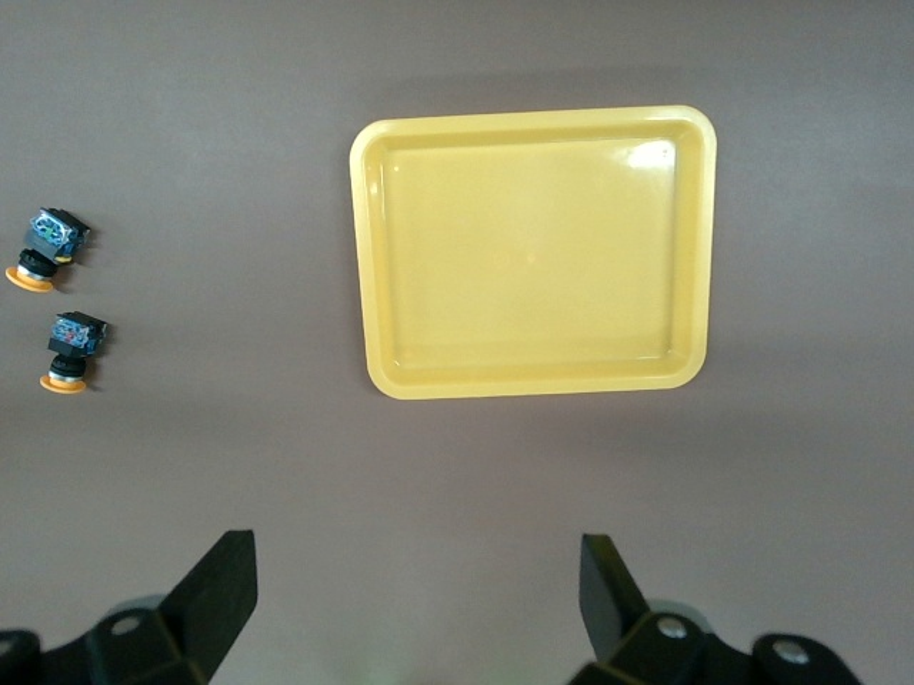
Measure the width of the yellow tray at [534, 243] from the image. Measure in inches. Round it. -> 13 inches.
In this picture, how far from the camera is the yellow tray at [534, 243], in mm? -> 543 millimeters.
